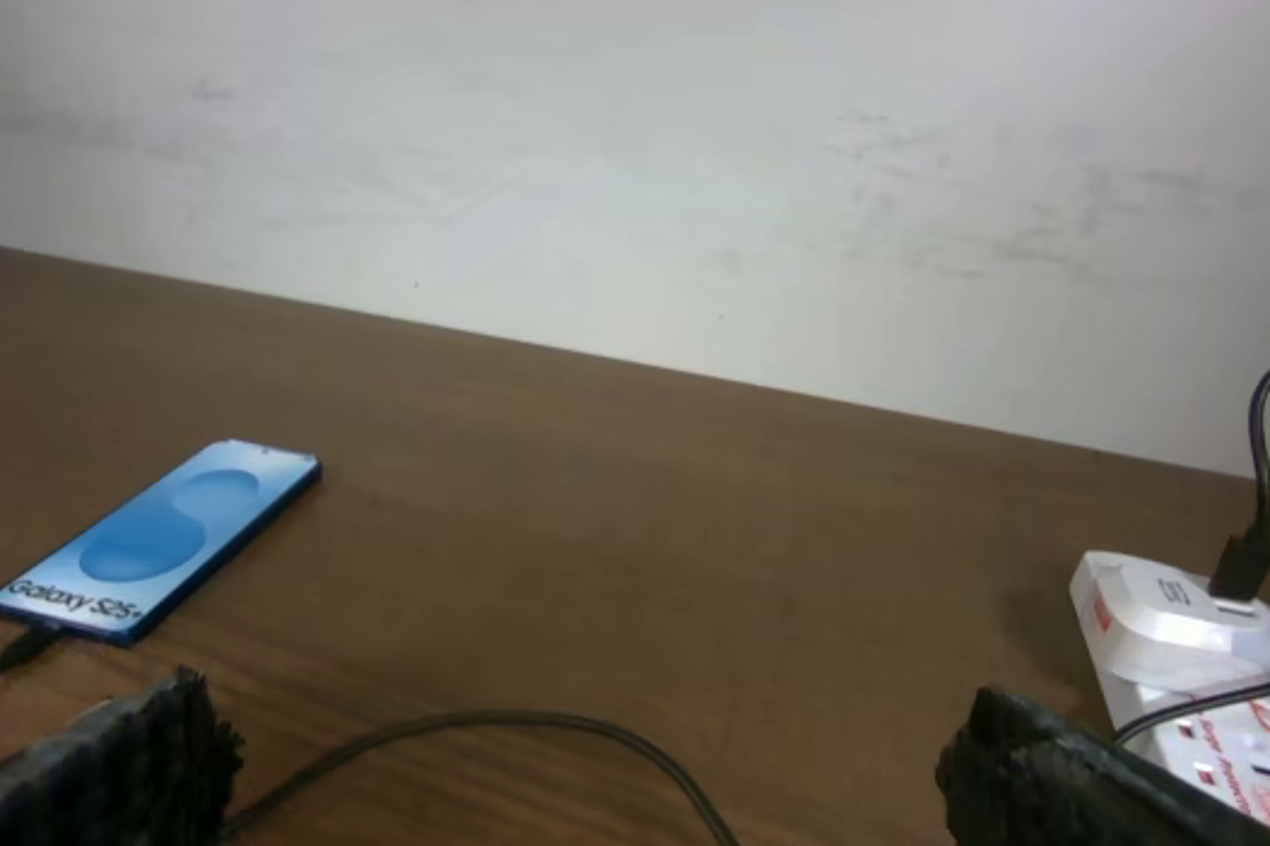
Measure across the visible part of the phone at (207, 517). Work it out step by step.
Real size ≈ 15.6 cm
Opposite edges: (54, 624), (302, 453)
Apparent size = √((302 − 54)² + (624 − 453)²) = 301 px
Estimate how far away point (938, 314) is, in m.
0.563
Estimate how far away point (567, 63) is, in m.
0.565
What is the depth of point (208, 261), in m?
0.739
